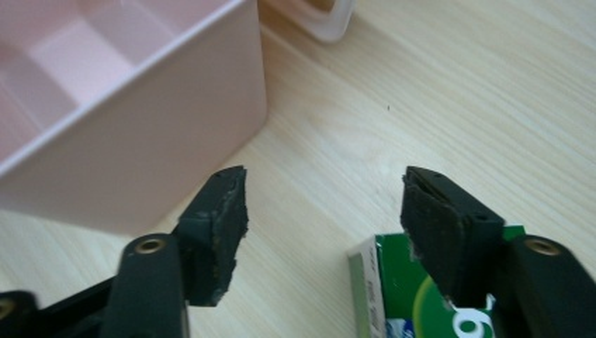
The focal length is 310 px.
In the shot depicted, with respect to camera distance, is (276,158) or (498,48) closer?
(276,158)

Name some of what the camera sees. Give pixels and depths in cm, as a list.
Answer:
- green carton [413,296]: 13.5 cm
- box wall [142,161]: 15.6 cm

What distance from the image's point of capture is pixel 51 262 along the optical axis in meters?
0.212

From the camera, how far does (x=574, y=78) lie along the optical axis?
274 millimetres

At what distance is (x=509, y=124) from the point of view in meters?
0.257

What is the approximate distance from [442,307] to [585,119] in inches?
9.64

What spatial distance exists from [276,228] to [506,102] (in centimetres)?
22.6

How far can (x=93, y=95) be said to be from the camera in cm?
26.0

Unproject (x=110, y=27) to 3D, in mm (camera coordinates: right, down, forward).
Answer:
(-175, -132, 283)

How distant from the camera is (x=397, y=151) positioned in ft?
0.808

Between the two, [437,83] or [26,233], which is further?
[437,83]

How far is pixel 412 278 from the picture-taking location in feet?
0.454

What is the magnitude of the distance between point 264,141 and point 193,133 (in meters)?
0.081

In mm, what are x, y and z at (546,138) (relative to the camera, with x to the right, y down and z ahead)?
(207, -25, 253)

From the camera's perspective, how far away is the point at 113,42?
0.278 metres

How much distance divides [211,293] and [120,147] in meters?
0.094

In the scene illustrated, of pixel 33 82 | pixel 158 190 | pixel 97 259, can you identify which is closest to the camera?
pixel 158 190

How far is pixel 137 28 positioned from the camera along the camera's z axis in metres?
0.284
